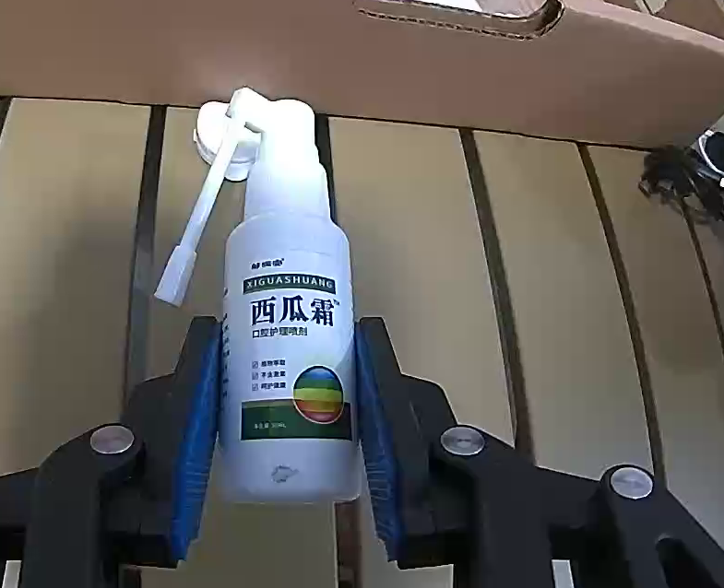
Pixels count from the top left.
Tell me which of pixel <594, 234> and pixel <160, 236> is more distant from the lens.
Pixel <594, 234>.
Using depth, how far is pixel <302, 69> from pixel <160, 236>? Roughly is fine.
70 mm.
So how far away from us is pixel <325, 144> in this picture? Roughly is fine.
194 mm.
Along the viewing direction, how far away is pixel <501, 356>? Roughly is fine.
184 mm.
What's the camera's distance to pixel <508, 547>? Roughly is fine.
64 mm.
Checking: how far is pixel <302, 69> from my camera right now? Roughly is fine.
172 mm.
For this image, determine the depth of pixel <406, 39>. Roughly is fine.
163 mm.
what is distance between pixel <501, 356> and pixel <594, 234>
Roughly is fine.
71 mm.
